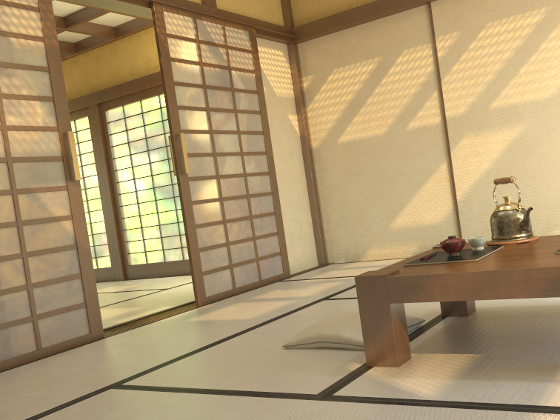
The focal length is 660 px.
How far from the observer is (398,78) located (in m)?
6.12

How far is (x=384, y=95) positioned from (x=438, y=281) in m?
4.12

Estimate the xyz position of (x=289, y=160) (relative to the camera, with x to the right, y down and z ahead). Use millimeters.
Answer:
(88, -478, 6379)

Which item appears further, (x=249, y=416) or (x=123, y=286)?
(x=123, y=286)

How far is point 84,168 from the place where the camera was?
8449 mm

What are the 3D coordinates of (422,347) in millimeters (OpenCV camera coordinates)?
(581, 562, 2682)

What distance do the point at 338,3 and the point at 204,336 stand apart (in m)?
3.95

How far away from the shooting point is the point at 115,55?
7.95 metres

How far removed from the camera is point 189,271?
300 inches

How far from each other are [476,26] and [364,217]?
6.47 ft

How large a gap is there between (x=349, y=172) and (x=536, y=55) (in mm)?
1938

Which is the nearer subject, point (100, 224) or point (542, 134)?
point (542, 134)

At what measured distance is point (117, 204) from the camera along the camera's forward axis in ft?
26.7

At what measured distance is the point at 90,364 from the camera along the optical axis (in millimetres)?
3268

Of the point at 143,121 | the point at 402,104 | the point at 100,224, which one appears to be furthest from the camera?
the point at 100,224

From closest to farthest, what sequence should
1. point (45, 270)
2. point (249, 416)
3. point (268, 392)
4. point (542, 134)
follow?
point (249, 416), point (268, 392), point (45, 270), point (542, 134)

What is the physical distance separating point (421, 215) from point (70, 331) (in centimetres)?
347

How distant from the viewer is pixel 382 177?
6.28 metres

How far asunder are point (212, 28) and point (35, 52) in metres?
1.86

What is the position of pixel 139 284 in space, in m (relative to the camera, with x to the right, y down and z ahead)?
(-1.56, 0.83, 7.23)

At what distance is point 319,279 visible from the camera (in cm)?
541

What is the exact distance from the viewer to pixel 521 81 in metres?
5.54

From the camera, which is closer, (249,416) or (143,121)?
(249,416)
